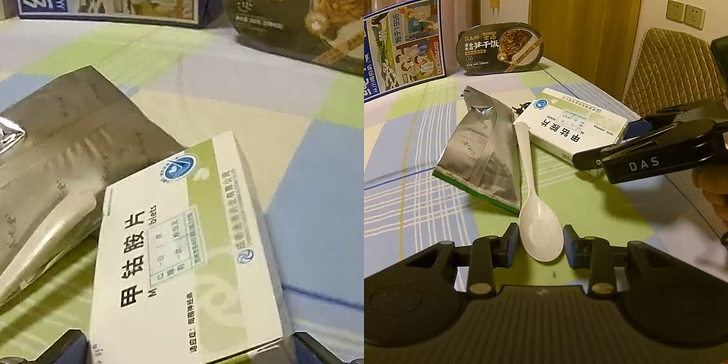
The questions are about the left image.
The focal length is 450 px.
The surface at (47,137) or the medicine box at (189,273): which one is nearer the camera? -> In the depth comparison of the surface at (47,137) and the medicine box at (189,273), the closer one is the medicine box at (189,273).
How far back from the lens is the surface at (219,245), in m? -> The estimated depth of the surface at (219,245) from the camera is 0.140 metres.
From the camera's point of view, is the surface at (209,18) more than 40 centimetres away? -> Yes
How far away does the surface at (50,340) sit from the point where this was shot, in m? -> The depth of the surface at (50,340) is 0.180 metres.
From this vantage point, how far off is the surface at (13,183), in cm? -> The surface at (13,183) has a depth from the camera of 20.3 centimetres.
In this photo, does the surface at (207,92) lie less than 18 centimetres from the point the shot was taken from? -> No
